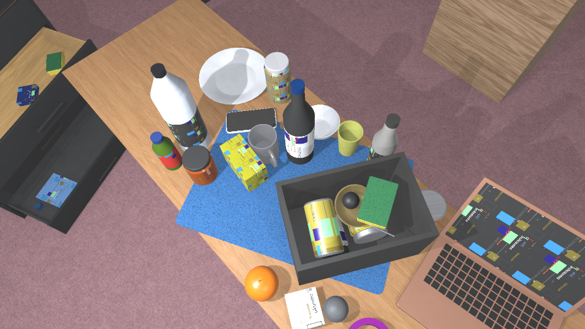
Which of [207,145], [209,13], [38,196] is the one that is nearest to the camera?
[207,145]

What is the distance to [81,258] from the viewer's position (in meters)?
1.832

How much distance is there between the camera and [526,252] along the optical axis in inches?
33.24

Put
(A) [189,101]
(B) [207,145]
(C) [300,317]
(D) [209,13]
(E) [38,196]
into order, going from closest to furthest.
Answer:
(C) [300,317] < (A) [189,101] < (B) [207,145] < (D) [209,13] < (E) [38,196]

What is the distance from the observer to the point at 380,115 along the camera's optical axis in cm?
213.2

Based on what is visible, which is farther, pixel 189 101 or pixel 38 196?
pixel 38 196

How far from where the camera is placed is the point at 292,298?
2.864 feet

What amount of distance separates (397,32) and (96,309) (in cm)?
224.8

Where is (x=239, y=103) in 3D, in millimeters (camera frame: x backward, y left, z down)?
(-1126, 155, -180)

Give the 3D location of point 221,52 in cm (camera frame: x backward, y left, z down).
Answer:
(-121.9, 22.6, -35.7)

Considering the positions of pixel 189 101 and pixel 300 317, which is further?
pixel 189 101

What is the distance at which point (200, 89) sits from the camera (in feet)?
3.884

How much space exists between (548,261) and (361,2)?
2139 mm

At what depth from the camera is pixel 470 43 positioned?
6.623 ft

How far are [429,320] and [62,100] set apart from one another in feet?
5.227

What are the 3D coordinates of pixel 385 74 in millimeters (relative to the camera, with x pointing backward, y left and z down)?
(-2259, -549, -530)

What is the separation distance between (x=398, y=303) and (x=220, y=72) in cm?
83.6

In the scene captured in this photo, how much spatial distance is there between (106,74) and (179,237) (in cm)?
90.7

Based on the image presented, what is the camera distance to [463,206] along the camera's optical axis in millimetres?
883

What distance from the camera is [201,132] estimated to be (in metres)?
1.021

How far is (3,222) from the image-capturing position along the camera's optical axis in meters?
1.928

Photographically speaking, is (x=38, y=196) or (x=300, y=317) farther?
(x=38, y=196)

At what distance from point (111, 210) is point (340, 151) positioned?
4.574ft
